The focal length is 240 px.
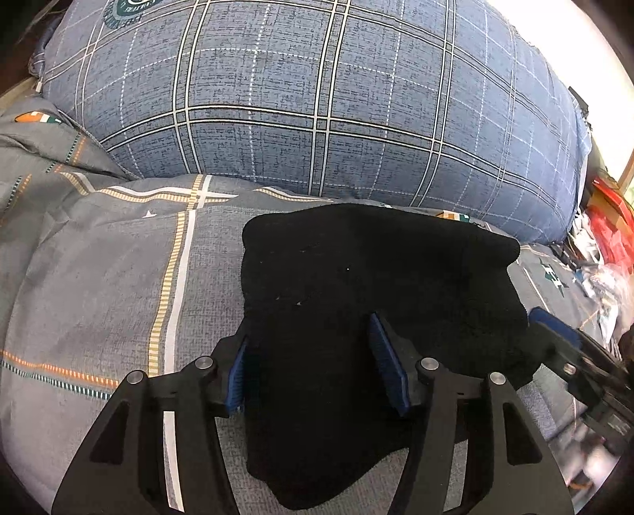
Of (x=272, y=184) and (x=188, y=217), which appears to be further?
(x=272, y=184)

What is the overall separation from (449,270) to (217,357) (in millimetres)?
142

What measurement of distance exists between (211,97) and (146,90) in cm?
8.5

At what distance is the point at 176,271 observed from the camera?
16.1 cm

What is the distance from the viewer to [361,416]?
8.5 centimetres

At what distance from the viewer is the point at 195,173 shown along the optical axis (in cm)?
26.4

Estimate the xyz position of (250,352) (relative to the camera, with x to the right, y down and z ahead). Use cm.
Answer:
(-2.7, 4.0, 9.6)

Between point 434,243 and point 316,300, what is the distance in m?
0.09

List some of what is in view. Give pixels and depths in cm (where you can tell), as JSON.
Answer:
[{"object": "black pants", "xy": [357, 317], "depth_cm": 11.3}, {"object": "grey patterned bed", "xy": [99, 297]}, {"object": "blue checked pillow", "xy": [317, 99], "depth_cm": 22.9}]

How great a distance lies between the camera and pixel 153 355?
117mm

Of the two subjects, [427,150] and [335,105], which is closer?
[335,105]

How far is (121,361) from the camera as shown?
0.350 feet

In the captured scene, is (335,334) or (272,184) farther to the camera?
(272,184)

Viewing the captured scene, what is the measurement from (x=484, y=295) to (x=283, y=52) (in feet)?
0.97

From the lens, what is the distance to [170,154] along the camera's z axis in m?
0.24

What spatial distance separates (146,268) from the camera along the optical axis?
15.7 cm

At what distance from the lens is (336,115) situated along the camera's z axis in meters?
0.24

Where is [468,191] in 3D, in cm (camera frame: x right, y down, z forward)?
(25.2, -11.0, 33.1)
